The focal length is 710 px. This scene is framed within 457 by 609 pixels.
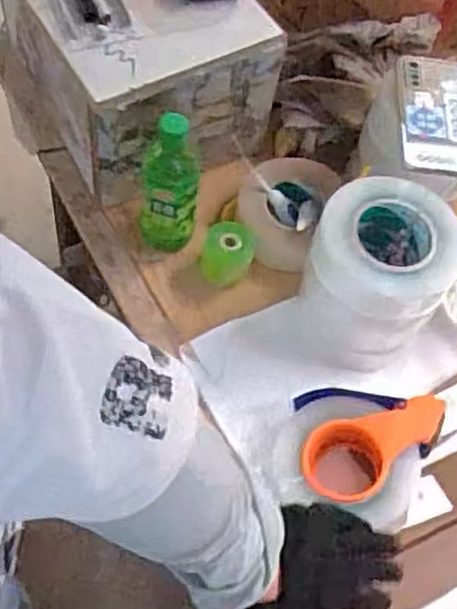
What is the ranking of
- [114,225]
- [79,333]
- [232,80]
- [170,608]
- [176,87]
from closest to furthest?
[79,333] → [176,87] → [232,80] → [114,225] → [170,608]

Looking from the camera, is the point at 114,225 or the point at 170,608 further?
the point at 170,608

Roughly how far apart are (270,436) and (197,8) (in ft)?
1.516

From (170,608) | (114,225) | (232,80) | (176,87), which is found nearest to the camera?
(176,87)

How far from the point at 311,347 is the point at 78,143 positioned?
0.392 meters

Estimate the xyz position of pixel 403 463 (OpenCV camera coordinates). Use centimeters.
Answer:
(17.4, 15.7, 73.5)

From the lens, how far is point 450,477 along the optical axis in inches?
29.83

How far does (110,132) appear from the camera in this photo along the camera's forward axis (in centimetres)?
76.6

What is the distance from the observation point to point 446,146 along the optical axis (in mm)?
759

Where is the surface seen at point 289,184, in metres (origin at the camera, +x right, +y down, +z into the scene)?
(0.077, -0.153, 0.899)

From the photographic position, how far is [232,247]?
2.707ft

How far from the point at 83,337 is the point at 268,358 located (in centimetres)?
54.0

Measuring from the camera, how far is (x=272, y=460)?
0.747 metres

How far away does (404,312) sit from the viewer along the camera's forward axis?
2.331ft

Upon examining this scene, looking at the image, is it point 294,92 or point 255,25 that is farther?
point 294,92

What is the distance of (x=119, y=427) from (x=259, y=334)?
0.505m

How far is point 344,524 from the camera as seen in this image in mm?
593

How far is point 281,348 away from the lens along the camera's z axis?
0.831m

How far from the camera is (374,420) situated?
2.361 feet

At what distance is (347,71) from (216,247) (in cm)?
28.9

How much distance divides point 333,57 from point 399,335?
36.9 cm

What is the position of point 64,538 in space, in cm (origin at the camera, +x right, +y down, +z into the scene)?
(-27.5, 38.8, 120.0)

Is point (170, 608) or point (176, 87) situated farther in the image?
point (170, 608)
